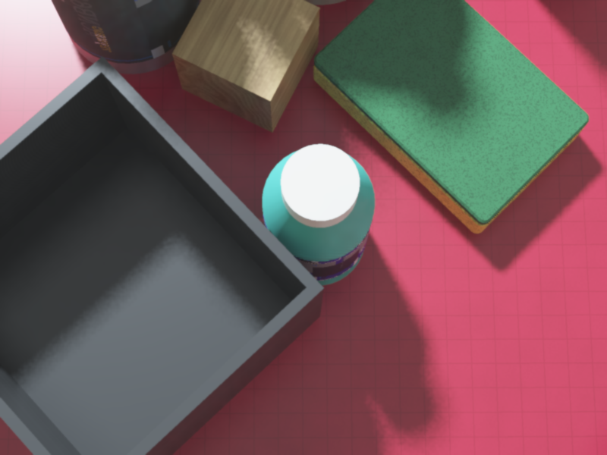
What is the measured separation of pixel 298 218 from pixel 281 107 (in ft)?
0.369

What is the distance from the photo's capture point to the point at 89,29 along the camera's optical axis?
534 mm

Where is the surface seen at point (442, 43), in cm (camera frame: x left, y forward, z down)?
(-6.4, 56.2, -8.5)

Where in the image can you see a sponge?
[450, 101]

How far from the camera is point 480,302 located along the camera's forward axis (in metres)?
0.563

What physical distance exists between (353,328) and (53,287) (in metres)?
0.139

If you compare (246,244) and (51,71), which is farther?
(51,71)

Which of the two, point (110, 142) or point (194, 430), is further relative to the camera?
point (110, 142)

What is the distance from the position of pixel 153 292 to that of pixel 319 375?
8.5 cm

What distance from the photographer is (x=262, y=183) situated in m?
0.574

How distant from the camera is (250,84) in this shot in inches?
21.02

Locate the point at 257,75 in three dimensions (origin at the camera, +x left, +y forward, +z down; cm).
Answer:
(2.0, 53.5, -6.7)

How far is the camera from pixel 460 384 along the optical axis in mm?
555

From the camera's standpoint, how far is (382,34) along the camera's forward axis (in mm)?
563

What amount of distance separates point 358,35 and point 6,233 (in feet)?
0.612

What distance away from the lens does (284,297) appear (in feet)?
1.837

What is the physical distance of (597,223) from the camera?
1.874ft
